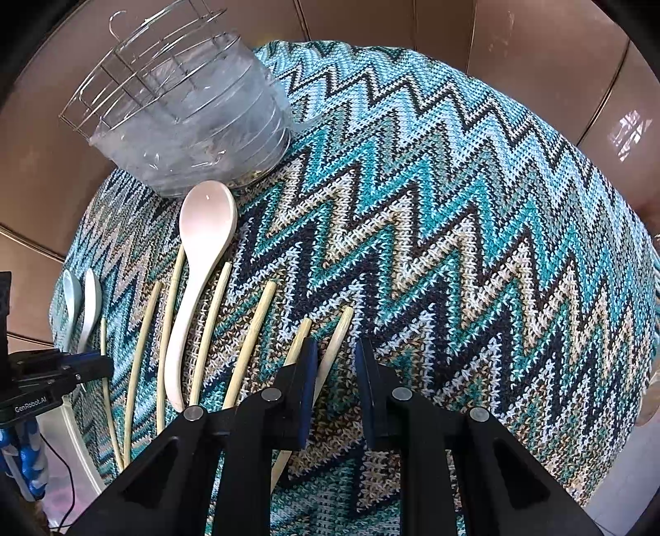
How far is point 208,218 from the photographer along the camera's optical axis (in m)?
0.138

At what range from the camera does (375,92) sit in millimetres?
171

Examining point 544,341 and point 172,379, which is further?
point 172,379

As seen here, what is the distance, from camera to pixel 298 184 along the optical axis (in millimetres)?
155

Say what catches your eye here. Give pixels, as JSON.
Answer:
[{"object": "pale blue spoon", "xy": [71, 297]}]

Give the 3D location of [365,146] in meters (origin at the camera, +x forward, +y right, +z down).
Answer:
(0.154, 0.020, -0.090)

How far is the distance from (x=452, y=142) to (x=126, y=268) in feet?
0.921

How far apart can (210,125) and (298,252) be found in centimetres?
8.8

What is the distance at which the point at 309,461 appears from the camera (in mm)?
107

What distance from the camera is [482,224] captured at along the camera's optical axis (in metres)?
0.126

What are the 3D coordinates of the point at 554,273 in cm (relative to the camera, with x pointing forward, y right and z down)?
(10.9, 12.9, -0.4)

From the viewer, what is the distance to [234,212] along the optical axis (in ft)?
0.443

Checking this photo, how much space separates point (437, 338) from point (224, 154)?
6.03 inches

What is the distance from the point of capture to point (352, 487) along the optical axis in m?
0.099

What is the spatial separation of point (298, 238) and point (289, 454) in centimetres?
11.9

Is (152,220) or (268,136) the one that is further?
(152,220)

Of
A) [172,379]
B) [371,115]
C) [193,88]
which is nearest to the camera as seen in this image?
[193,88]

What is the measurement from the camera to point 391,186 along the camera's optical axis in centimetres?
14.2
